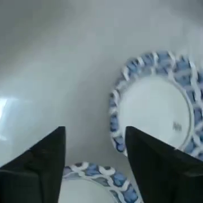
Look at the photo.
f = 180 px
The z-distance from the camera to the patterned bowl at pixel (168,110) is 0.31m.
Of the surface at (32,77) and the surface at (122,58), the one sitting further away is the surface at (122,58).
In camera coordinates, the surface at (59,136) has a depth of 0.09m.
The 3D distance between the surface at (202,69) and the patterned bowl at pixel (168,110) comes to 0.11m.
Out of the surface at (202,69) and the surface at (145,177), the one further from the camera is the surface at (202,69).
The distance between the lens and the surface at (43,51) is 0.26m.
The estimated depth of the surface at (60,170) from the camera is 0.09m.
